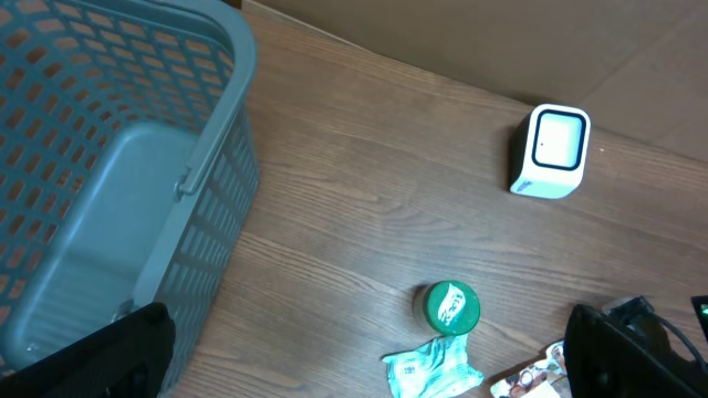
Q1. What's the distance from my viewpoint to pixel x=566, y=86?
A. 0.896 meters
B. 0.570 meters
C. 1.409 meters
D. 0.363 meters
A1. B.

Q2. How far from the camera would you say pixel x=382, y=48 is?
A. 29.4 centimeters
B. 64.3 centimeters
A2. B.

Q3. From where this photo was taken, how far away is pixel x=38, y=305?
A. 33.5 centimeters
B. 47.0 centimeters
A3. B.

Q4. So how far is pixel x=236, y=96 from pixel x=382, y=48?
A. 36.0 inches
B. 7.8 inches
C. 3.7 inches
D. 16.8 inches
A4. D.

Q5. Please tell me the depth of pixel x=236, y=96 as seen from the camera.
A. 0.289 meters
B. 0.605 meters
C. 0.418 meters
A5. A.

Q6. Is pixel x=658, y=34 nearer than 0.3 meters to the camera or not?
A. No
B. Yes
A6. A.

